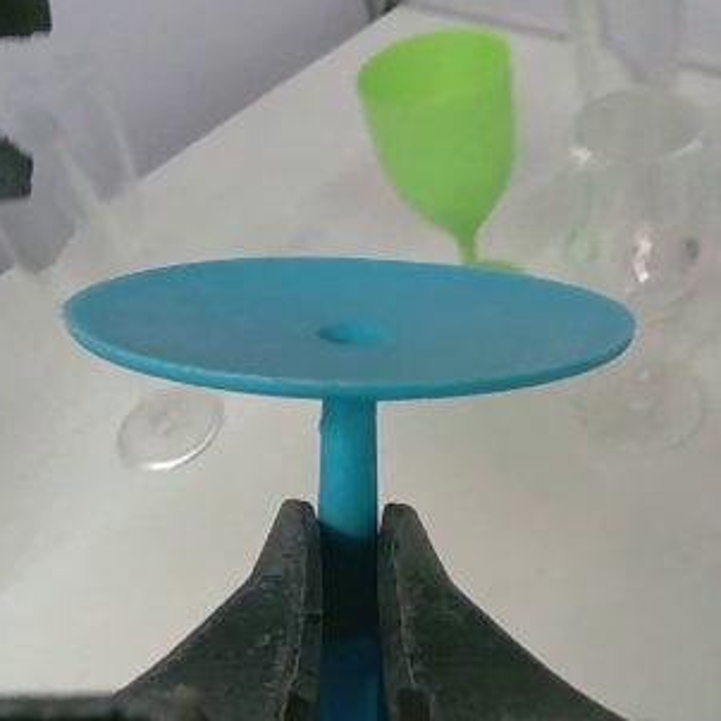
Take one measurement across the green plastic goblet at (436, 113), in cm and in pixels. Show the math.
Real size ≈ 10.8 cm
Edge pixels: (434, 32), (440, 228)
Size in the image = √((440 − 434)² + (228 − 32)²) = 196 px
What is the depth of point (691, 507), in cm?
47.0
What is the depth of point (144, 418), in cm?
60.5
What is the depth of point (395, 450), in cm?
54.1
